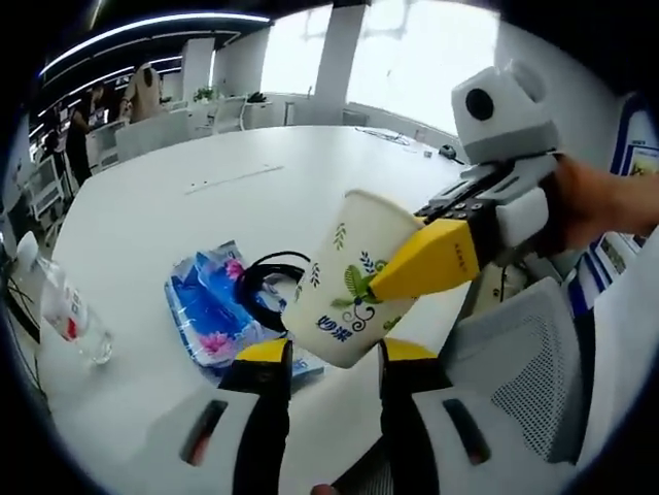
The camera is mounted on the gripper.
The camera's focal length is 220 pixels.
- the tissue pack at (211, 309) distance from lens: 19.1 cm
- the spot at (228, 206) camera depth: 40.3 cm
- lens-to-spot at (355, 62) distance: 216.6 cm
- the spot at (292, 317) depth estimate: 10.5 cm
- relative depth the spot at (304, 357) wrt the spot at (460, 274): 12.2 cm
